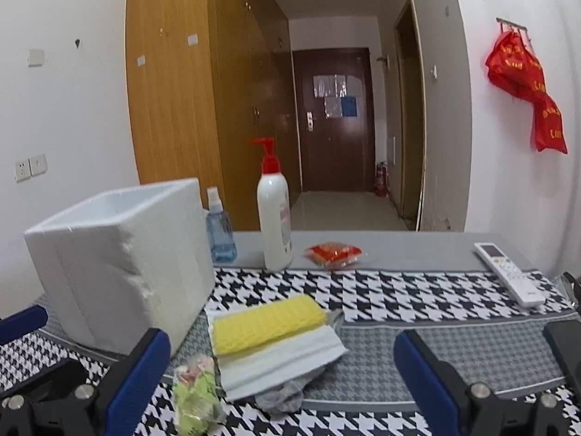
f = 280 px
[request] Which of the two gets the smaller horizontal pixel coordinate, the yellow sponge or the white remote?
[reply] the yellow sponge
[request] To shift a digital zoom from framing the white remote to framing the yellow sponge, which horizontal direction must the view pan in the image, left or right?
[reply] left
